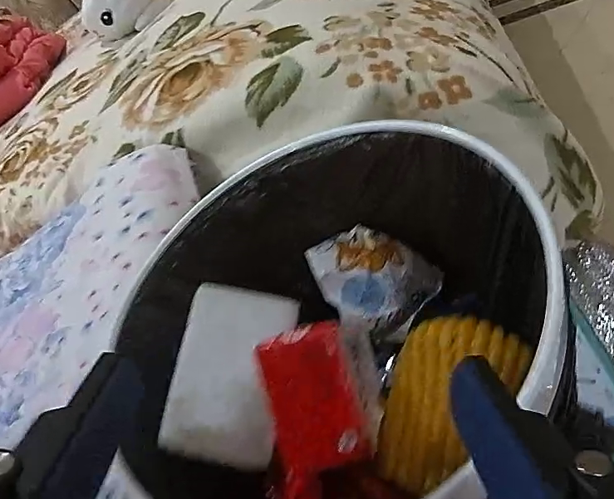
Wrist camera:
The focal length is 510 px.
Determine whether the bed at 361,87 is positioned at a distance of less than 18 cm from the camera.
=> No.
